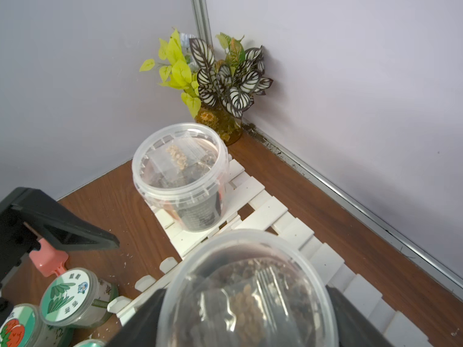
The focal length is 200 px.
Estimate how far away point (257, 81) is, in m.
0.46
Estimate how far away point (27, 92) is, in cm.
46.3
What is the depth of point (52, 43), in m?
0.44
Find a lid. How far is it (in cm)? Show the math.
Position in the image: (248, 312)
Edge pixels: (164, 298), (328, 298)
Span in the image = 328 - 164 = 164 px
True span ≈ 6.5 cm
Distance = focal length × true span / span in the image = 200 × 6.5 / 164 = 7.9 cm
